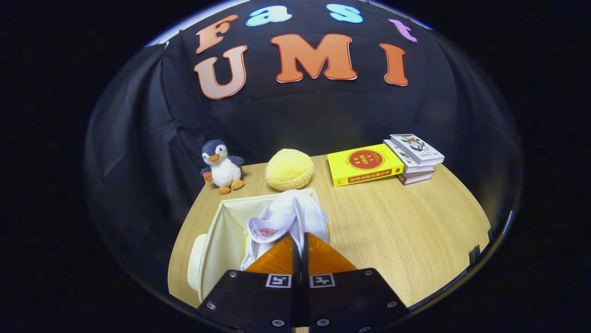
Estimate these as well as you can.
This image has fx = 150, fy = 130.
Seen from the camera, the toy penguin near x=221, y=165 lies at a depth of 50 cm.
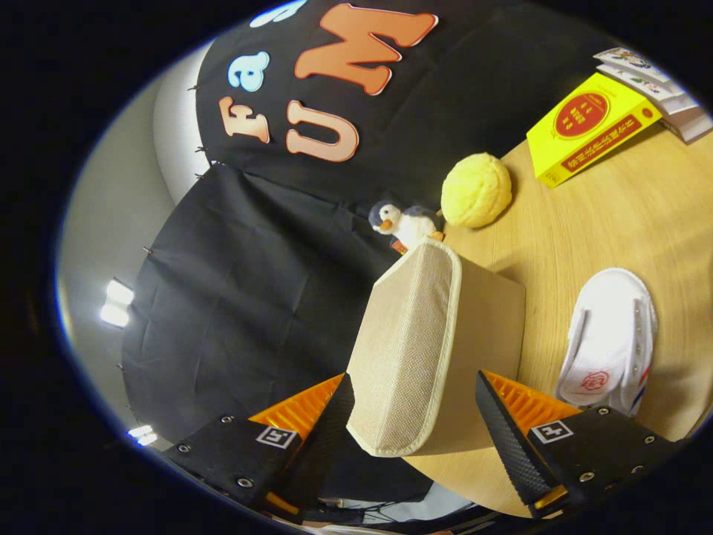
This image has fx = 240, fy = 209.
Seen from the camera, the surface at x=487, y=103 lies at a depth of 39 cm.
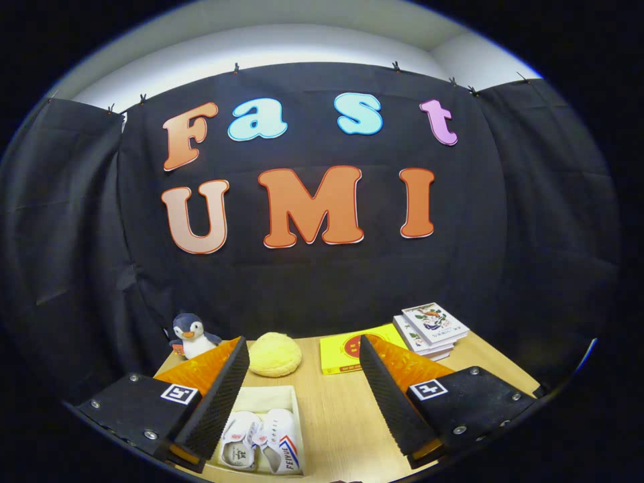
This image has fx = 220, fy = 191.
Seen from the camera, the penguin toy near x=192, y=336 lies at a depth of 51 cm.
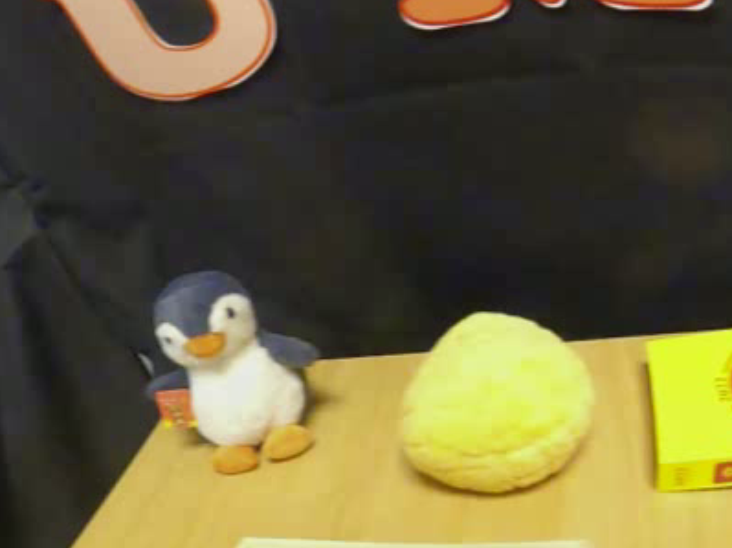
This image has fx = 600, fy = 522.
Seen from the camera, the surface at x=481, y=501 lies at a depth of 47 cm.
